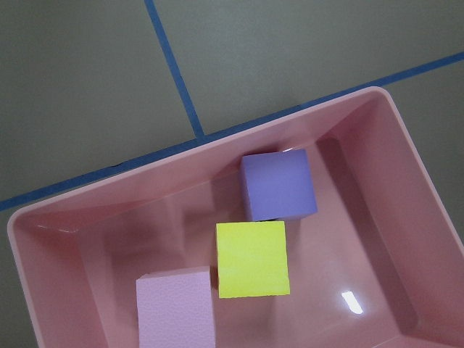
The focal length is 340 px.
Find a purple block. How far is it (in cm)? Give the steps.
Pixel: (276, 177)
Edge pixels: (274, 152), (282, 219)
Size in the image = sqrt((282 - 274)^2 + (219 - 152)^2) = 67 px
True size: about 6.2 cm
Depth = focal length * true size / size in the image = 340 * 6.2 / 67 = 31.5 cm
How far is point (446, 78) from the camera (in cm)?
41.7
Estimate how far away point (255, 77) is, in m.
0.398
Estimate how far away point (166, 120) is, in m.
0.380
